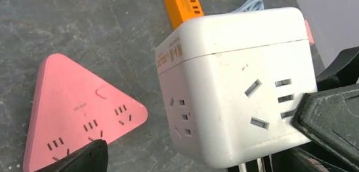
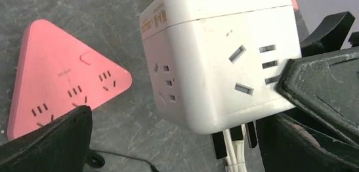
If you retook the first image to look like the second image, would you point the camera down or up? Down.
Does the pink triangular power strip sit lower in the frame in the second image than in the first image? No.
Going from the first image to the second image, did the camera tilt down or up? Down.
